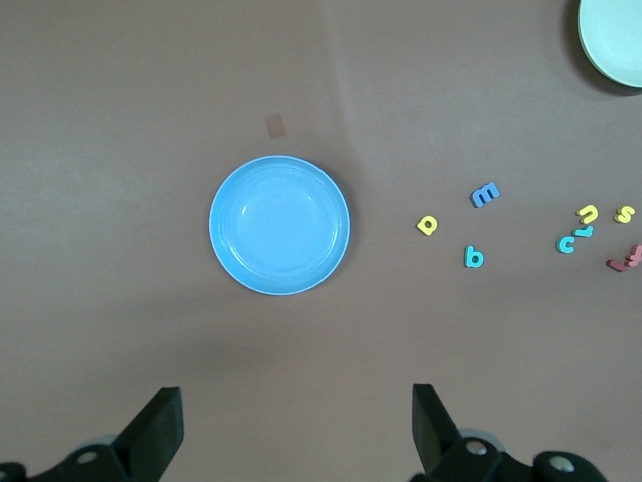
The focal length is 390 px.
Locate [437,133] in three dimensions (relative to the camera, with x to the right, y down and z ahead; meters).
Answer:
(0.167, -0.155, 0.558)

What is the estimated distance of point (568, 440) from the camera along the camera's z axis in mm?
605

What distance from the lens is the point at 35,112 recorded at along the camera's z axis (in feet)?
1.833

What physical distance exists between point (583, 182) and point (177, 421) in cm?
62.4

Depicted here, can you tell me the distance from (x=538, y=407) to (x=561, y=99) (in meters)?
0.465

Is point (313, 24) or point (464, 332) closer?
point (313, 24)

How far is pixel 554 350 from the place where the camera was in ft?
1.937

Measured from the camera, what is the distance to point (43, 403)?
1.988 feet

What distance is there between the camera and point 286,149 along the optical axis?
1.845 feet

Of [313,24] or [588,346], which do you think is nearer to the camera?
[313,24]

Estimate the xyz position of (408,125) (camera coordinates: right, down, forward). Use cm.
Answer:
(12.5, -16.6, 55.7)

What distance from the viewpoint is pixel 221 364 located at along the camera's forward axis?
597mm

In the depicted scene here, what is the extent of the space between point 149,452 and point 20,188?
0.610 metres

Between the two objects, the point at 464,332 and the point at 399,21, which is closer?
the point at 399,21

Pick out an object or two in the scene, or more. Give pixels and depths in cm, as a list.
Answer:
- blue plate [279,225]: 56.9 cm

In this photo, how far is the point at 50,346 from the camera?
596 mm

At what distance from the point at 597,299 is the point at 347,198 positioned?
410 millimetres

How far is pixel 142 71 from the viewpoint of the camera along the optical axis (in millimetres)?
552
